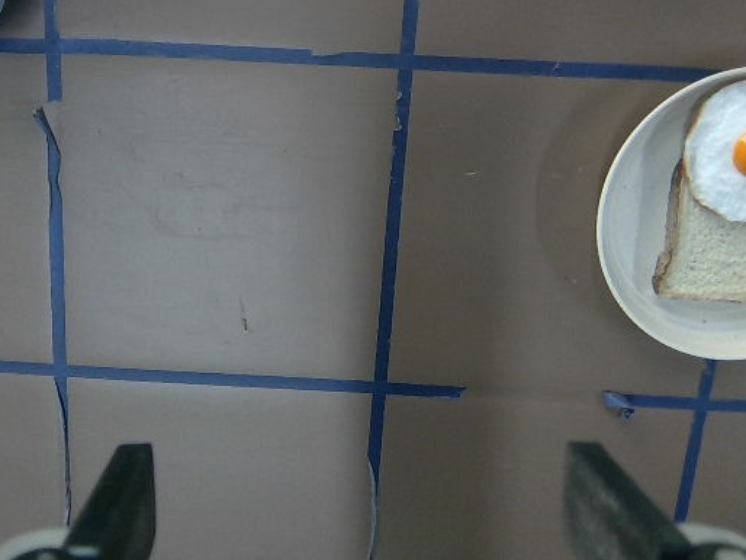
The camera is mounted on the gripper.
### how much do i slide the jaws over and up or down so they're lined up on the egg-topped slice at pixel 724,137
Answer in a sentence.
Translate 0.262 meters right and 0.081 meters up.

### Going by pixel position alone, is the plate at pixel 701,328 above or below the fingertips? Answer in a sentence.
The plate at pixel 701,328 appears above the fingertips in the frame.

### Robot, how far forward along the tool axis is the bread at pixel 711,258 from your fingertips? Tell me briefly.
Still 0.301 meters.

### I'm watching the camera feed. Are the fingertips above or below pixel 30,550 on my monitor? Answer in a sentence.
In the picture, the fingertips are above pixel 30,550.

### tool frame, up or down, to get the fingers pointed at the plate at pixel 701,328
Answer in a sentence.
The gripper should go down.

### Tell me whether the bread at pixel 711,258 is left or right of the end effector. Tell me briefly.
Right.

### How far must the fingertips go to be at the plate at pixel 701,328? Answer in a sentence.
I estimate 0.424 meters.

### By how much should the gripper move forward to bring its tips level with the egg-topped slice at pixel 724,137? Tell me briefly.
Looks like 0.283 meters.

